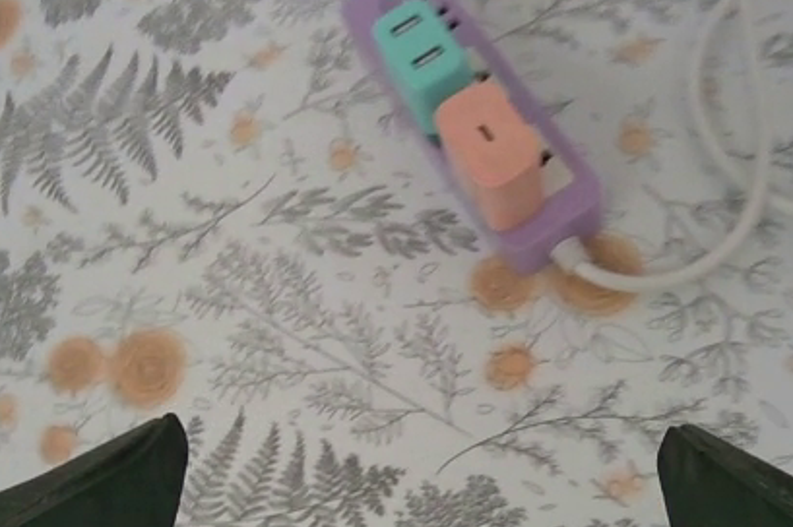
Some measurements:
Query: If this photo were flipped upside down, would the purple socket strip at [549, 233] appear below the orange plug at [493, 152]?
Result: No
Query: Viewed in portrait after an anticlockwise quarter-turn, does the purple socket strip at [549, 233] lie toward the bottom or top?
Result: Top
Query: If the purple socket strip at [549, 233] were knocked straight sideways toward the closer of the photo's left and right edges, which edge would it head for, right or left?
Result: Right
